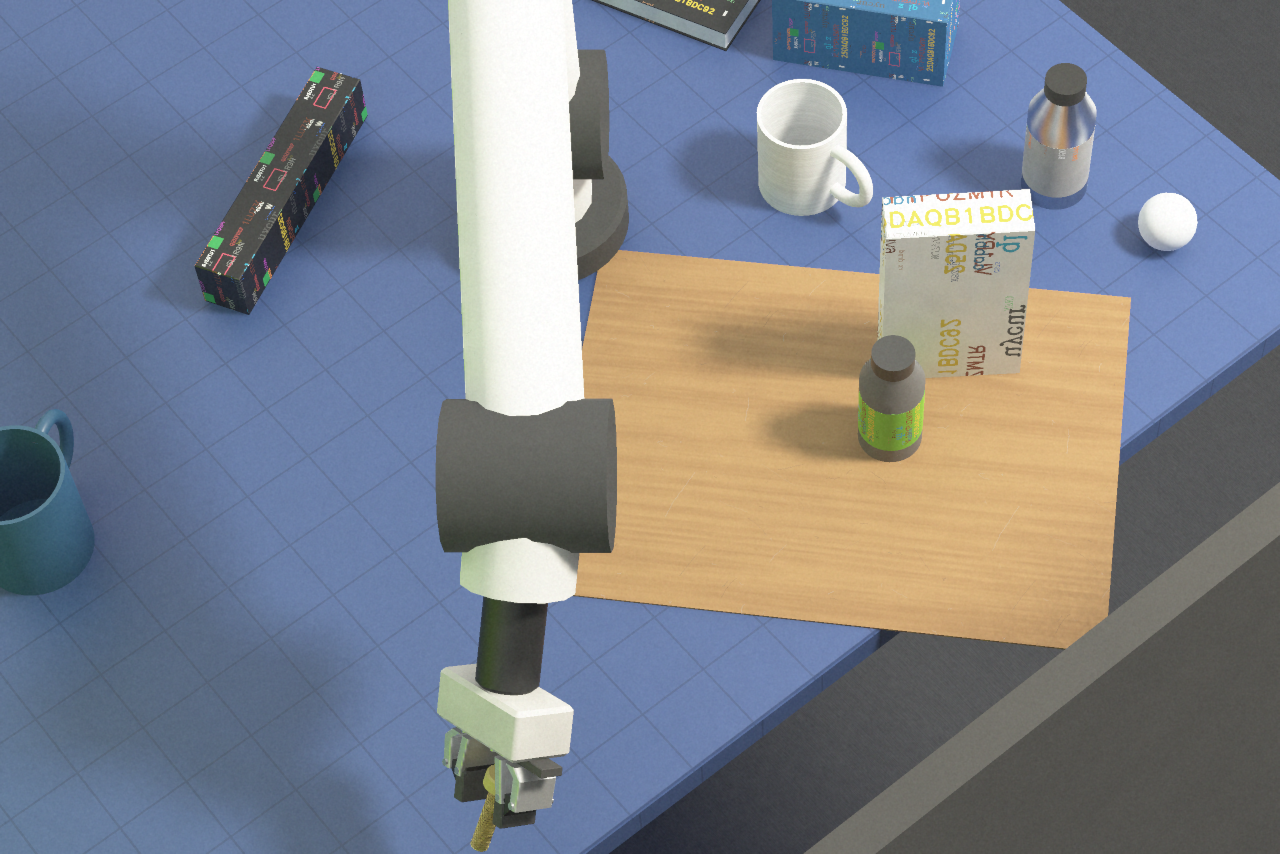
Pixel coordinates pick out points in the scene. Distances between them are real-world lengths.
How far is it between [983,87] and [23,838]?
3.006 feet

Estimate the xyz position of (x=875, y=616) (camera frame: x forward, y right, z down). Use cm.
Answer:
(193.1, 16.1, 13.0)

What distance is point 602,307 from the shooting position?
2085 millimetres

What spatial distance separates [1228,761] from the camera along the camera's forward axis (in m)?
1.50

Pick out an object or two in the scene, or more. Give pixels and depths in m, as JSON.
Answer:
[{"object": "box", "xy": [281, 191], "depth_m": 2.105}, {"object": "mug", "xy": [806, 150], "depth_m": 2.059}]

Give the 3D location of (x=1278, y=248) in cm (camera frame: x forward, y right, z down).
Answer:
(208.6, 47.2, -13.2)

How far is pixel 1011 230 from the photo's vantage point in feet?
6.21

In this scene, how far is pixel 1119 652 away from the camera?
126.3 centimetres

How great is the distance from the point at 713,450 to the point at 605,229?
0.19 metres

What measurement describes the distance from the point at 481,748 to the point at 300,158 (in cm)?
55.9

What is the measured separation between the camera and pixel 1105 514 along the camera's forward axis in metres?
1.97

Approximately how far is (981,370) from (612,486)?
1.364 feet

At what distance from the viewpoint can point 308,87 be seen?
2159 millimetres

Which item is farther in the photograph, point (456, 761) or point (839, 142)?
point (839, 142)

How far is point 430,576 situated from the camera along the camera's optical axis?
6.459 ft

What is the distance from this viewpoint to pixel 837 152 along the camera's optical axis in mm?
2067

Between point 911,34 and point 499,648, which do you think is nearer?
point 499,648

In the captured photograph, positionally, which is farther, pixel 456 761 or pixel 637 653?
pixel 637 653
